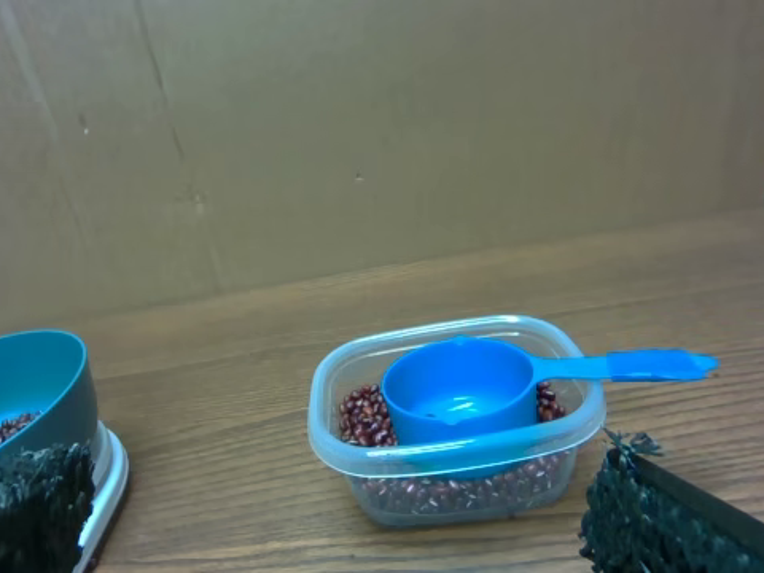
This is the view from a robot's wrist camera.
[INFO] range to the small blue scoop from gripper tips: 25 centimeters.
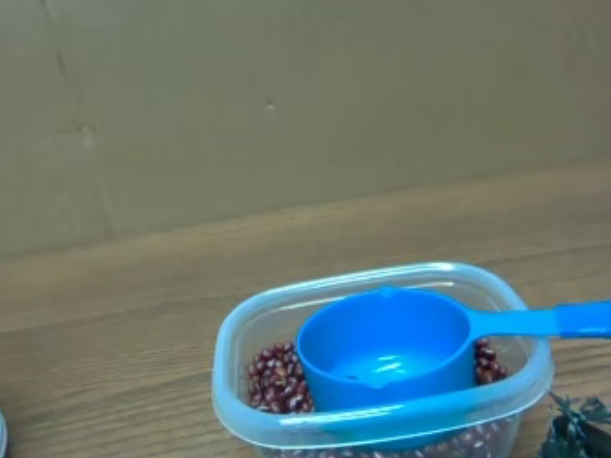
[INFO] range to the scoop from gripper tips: 25 centimeters.
